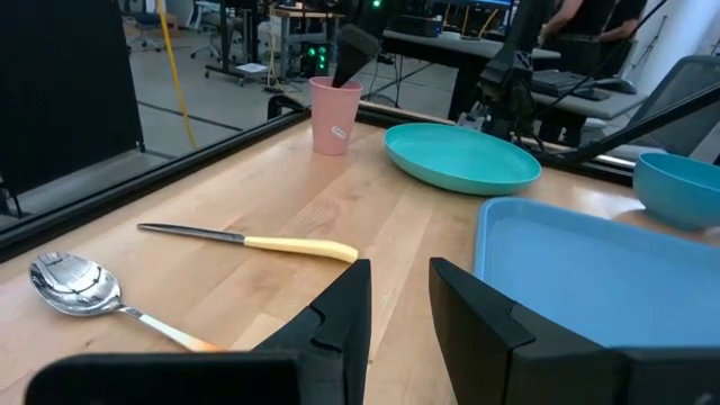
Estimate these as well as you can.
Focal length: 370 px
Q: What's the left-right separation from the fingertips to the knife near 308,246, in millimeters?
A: The arm's lateral step to align the jaws with the knife near 308,246 is 63mm to the left.
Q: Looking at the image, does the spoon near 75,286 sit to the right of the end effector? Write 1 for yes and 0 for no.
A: 0
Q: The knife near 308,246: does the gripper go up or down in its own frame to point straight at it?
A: For pointing at the knife near 308,246, the required vertical shift in gripper coordinates is down.
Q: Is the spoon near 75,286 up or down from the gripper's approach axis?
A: For pointing at the spoon near 75,286, the required vertical shift in gripper coordinates is down.
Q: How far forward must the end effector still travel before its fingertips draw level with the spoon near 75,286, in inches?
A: The forward distance from the fingertips along the tool axis to the spoon near 75,286 is 4.8in.
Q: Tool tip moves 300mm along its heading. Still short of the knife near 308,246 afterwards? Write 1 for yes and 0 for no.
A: 0
